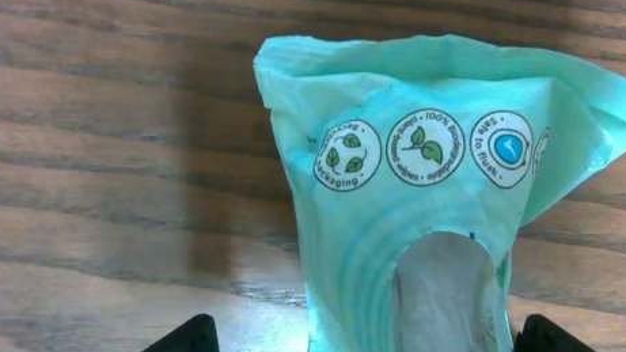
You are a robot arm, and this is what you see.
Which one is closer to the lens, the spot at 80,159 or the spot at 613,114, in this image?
The spot at 613,114
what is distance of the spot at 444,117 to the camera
~0.079 m
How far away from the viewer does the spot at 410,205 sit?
~0.079 m
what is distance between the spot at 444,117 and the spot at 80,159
~0.086 m
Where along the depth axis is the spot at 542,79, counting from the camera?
~0.084 m
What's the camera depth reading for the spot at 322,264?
~0.086 m
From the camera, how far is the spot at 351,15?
~0.106 m
